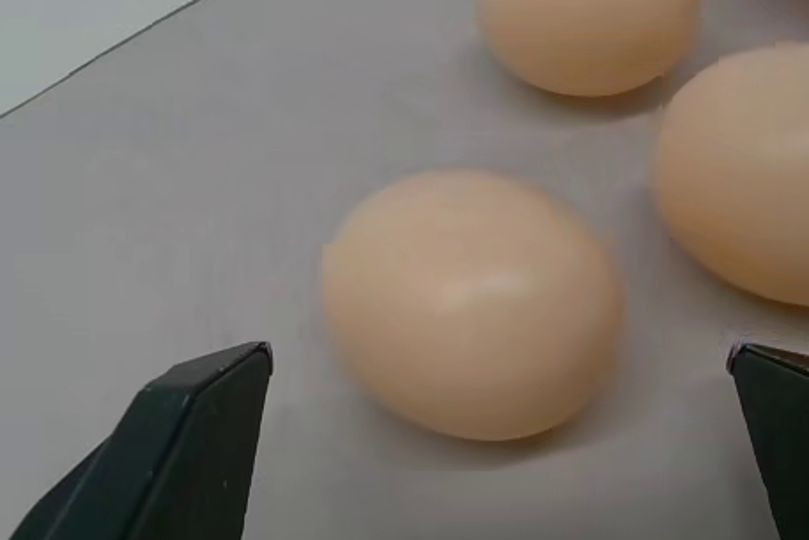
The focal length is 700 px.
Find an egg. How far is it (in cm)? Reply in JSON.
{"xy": [473, 298], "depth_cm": 9.0}
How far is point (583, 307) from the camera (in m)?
0.093
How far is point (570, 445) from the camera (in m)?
0.108
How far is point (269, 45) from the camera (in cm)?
18.4
